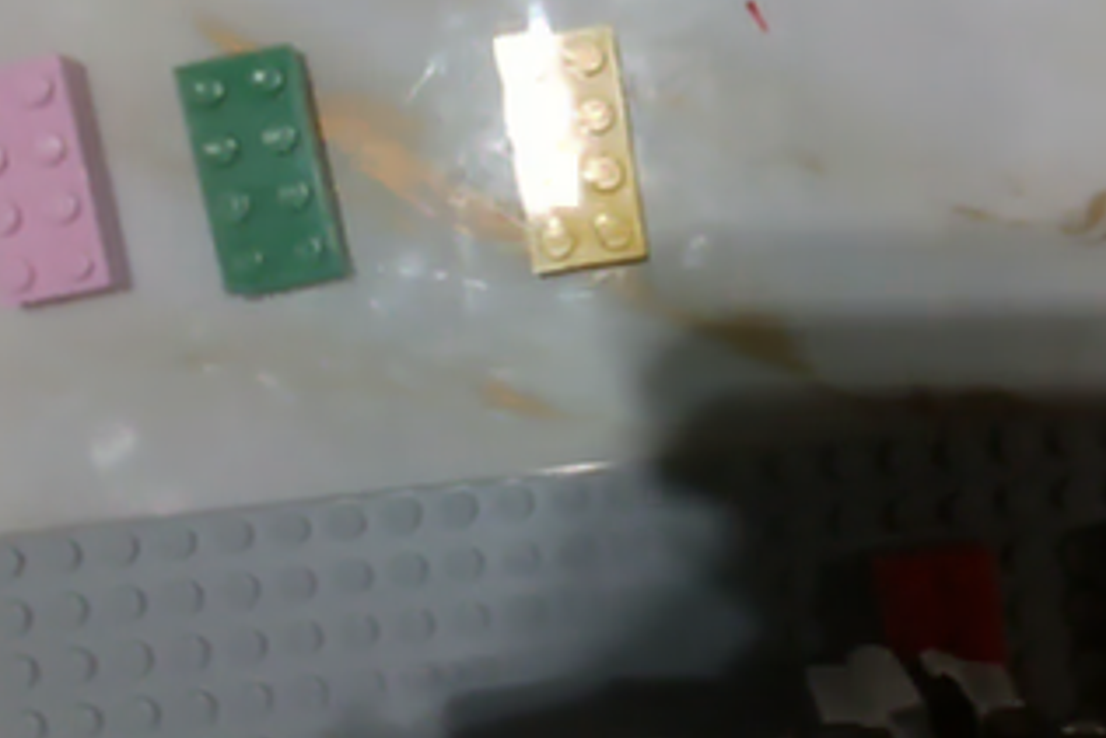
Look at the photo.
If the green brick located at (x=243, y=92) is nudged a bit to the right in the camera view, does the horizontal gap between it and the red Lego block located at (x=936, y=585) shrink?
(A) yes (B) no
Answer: A
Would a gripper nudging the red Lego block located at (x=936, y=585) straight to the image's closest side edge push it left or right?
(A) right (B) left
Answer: A
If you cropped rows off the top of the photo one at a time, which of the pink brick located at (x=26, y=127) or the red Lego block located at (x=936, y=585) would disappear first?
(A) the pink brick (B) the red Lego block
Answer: A
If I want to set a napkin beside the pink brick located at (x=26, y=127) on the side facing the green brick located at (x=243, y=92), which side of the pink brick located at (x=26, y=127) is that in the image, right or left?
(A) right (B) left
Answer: A
